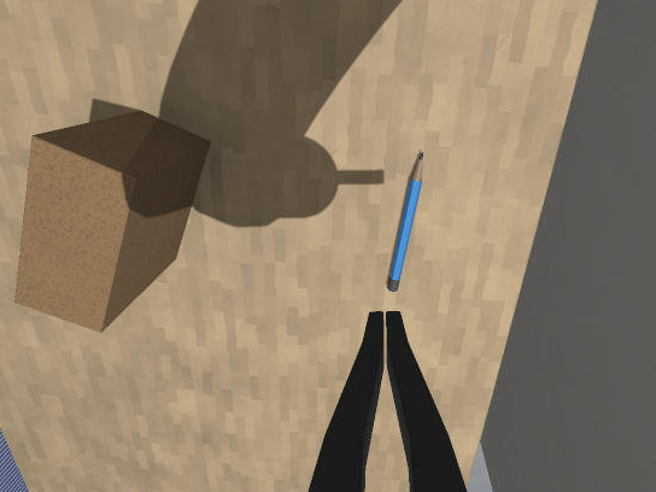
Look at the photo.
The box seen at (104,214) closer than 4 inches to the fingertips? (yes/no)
no
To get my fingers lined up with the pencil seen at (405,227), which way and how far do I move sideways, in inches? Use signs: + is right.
0.7
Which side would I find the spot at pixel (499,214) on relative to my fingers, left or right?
right
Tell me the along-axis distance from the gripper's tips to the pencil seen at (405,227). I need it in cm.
15.2
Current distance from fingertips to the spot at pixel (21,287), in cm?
23.1
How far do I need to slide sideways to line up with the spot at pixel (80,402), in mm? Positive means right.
-320
